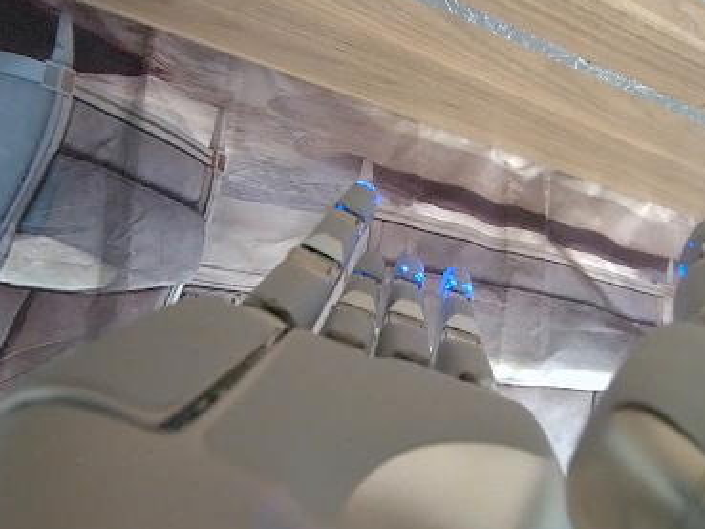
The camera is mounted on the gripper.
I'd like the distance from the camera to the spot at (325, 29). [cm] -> Depth: 43.7 cm.
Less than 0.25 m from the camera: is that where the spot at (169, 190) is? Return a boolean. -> False
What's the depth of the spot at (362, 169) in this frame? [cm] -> 55.8 cm or so.
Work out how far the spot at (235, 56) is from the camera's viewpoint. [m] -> Roughly 0.566 m from the viewpoint.
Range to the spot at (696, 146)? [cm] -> Close to 43.1 cm.
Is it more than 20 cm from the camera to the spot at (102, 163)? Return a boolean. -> True
